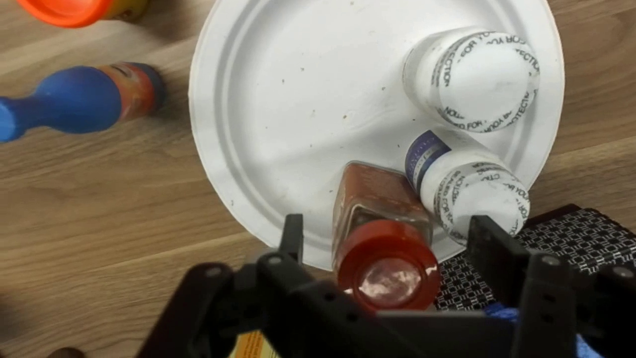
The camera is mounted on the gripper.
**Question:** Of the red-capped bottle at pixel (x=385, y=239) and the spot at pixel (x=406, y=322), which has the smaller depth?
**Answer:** the spot at pixel (x=406, y=322)

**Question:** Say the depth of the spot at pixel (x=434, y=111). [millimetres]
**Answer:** 164 millimetres.

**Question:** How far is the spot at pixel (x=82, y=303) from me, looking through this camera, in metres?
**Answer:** 0.307 metres.

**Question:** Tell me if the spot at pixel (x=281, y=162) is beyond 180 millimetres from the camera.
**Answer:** Yes.

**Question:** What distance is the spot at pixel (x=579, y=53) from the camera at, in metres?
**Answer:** I'd say 0.217 metres.

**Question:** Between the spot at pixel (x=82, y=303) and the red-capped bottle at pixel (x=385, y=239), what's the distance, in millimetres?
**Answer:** It comes to 288 millimetres.

